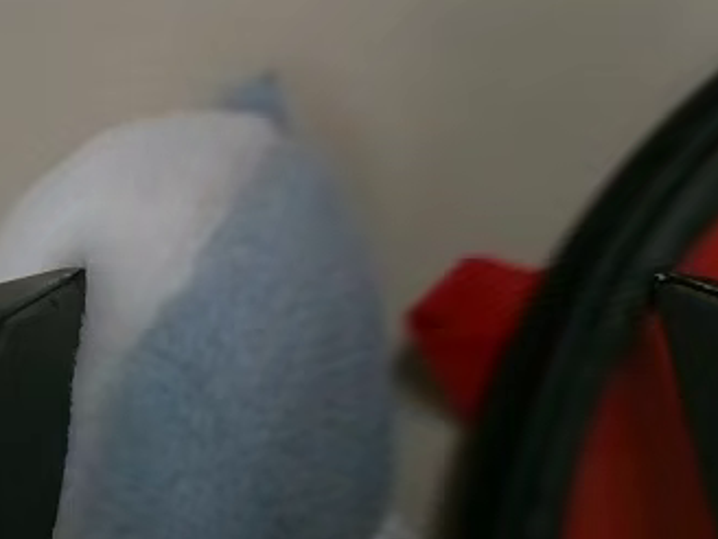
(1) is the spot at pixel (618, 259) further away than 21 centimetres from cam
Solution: no
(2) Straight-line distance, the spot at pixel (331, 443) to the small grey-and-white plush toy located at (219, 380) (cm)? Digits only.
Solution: 1.7
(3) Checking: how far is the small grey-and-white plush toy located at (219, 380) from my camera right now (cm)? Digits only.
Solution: 10.0
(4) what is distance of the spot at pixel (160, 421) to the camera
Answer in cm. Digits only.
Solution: 9.8
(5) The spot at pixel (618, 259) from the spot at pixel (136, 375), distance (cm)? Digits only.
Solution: 6.2
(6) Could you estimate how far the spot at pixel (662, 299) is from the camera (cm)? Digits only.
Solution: 10.7
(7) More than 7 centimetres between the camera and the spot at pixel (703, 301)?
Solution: yes
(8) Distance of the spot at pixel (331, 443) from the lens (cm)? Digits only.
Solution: 10.7
